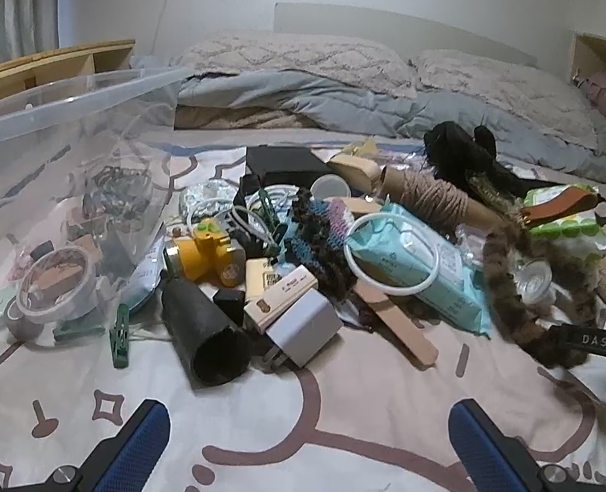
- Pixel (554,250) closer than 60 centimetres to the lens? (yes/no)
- Yes.
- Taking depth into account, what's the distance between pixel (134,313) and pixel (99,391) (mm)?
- About 85 millimetres.
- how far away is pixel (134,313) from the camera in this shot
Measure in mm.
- About 262 millimetres.
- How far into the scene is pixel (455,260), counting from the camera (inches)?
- About 11.4 inches.
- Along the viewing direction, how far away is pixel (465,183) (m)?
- About 0.389 metres.
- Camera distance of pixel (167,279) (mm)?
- About 276 millimetres.
